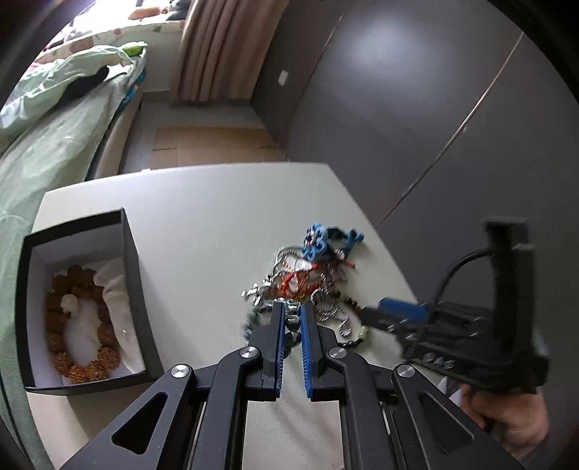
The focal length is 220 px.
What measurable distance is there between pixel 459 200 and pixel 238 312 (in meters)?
0.56

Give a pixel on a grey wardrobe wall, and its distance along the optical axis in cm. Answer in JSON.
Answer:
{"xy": [416, 108], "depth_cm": 46.1}

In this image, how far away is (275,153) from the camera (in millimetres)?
1112

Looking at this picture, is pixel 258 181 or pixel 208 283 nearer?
pixel 208 283

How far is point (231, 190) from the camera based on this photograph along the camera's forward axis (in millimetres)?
245

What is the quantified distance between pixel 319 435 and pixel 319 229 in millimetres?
184

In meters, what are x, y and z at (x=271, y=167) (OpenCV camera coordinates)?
(-0.027, -0.117, 0.294)

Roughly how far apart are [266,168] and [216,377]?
0.27 m

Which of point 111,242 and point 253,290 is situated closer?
point 111,242

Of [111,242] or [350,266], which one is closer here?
[111,242]

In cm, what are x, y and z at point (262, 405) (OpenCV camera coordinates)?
(-2.1, 11.5, 13.6)

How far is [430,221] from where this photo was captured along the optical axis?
0.52m

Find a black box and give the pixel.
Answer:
[80, 299]

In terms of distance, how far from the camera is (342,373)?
0.229ft

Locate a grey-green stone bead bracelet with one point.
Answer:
(293, 325)

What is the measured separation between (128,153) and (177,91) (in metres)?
0.63

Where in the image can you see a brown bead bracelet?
[83, 325]

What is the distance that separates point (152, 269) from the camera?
0.16 metres

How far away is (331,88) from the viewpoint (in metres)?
0.72

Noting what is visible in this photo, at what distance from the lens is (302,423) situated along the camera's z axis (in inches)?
5.32

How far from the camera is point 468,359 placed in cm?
8.9
